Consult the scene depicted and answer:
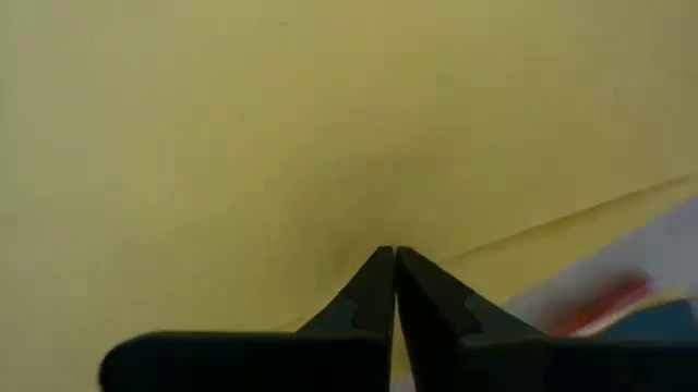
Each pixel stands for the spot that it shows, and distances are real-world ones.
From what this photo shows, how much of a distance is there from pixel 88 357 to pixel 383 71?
0.124 metres

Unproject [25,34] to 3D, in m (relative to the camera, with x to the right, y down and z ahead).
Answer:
(-0.096, -0.049, 0.103)

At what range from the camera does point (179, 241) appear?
0.109 metres

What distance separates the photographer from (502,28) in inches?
4.17

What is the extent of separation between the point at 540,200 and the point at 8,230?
159 millimetres

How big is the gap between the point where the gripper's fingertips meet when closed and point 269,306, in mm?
39

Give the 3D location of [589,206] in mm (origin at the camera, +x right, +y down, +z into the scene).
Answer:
(74, 2, 109)

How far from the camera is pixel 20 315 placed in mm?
103

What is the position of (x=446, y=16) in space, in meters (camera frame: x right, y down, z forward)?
(0.029, -0.056, 0.107)

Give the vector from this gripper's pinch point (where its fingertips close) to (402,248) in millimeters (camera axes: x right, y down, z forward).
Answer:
(4, -5, -10)

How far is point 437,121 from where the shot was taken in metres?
0.106

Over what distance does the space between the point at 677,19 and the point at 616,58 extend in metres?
0.026

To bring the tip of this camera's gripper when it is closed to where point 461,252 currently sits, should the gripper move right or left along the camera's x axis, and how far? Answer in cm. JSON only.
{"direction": "right", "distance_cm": 2.3}

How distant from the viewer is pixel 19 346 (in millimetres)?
103

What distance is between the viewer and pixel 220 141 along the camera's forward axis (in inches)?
4.23

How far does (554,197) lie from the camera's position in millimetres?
108

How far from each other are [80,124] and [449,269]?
4.71 inches

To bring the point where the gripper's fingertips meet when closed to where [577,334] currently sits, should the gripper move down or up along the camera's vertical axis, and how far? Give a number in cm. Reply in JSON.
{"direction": "down", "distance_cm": 2.2}

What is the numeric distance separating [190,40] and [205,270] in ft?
0.231

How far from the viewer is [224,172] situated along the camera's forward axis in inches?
4.25

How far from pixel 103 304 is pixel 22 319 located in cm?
2.2

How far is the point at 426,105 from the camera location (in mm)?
105
